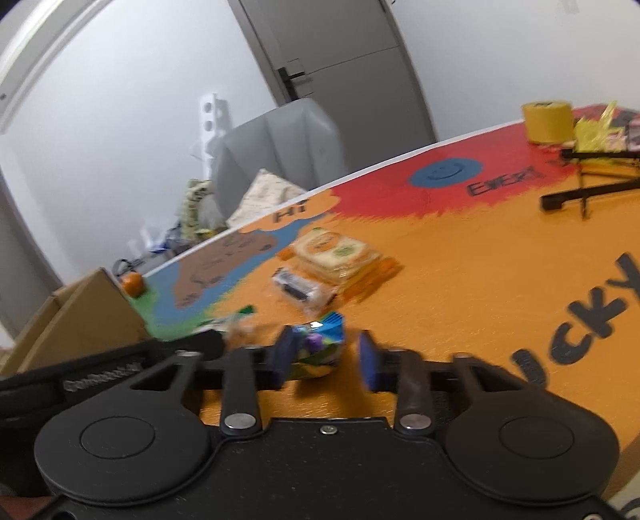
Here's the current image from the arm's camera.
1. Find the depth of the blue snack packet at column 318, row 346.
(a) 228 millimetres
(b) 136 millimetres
b
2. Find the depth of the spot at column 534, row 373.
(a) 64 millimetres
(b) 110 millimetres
b
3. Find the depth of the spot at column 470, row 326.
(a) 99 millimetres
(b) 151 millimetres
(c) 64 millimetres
b
